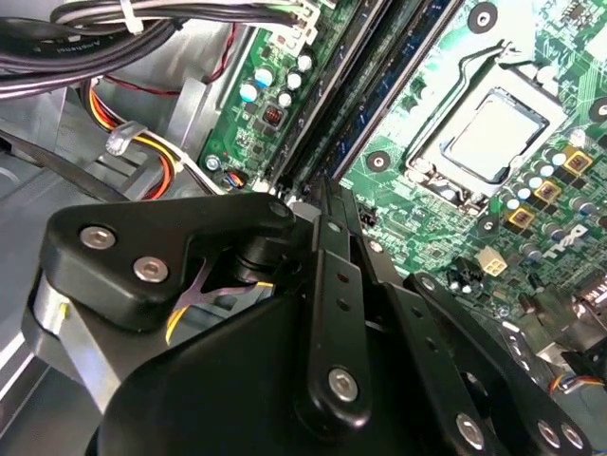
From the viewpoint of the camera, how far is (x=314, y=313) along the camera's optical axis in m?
0.08

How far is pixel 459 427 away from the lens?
64 millimetres

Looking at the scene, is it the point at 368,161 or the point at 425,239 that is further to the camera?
the point at 425,239

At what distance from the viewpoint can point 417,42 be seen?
0.15m

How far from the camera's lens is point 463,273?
0.22 meters

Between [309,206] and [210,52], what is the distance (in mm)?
98

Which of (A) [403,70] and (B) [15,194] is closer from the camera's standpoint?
(B) [15,194]

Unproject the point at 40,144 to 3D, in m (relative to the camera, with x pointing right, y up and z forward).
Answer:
(-0.103, 0.032, 0.147)

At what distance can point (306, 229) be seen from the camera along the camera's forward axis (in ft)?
0.40

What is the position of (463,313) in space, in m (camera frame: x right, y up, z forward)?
(0.048, -0.026, 0.111)

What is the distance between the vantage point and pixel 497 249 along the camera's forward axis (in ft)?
0.72

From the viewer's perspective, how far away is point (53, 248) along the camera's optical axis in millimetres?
67

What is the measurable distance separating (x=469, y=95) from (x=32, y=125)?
0.600 ft

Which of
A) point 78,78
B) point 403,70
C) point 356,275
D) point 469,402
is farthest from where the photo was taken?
point 403,70

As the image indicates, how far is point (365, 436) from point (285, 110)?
0.465ft

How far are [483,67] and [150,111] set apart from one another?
0.16 metres

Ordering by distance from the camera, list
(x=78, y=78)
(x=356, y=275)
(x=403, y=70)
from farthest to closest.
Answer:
(x=403, y=70), (x=78, y=78), (x=356, y=275)

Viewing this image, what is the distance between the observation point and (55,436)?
0.17 m

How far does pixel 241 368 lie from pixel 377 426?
0.086 feet

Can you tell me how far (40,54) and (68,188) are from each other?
0.149 ft

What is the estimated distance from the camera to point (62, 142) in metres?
0.17

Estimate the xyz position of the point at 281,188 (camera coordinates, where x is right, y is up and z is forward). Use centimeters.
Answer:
(-1.0, 1.8, 18.7)
